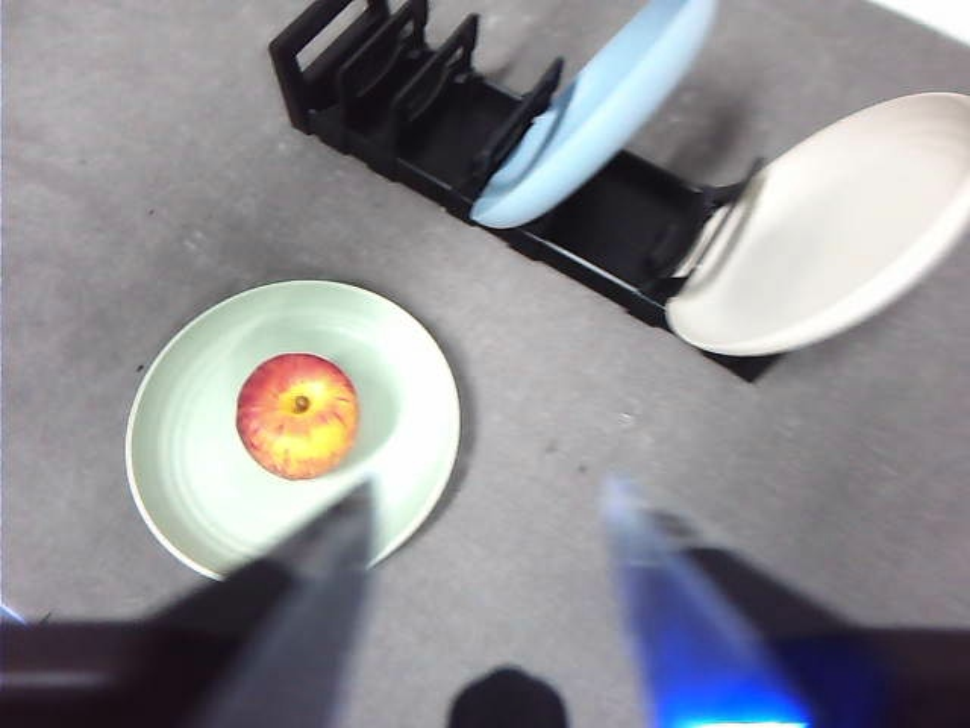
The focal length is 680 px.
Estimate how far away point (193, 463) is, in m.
0.424
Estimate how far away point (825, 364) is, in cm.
48.5
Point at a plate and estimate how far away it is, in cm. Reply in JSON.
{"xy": [199, 472], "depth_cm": 42.3}
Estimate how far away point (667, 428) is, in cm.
46.1
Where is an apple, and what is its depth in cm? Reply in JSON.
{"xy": [299, 414], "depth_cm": 38.3}
